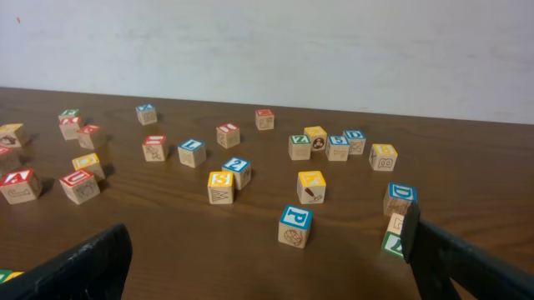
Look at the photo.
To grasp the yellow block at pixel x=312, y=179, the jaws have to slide right.
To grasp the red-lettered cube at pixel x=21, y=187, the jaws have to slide left.
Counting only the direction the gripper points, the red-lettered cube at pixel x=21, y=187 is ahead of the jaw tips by 8 inches.
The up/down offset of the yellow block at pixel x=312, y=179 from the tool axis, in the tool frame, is 4 inches down.
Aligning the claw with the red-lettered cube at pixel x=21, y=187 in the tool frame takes 12 inches to the left and 4 inches down.
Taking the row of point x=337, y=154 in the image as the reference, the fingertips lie below it.
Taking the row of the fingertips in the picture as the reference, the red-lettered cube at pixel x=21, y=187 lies above it.
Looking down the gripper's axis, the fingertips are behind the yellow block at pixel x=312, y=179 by 9 inches.
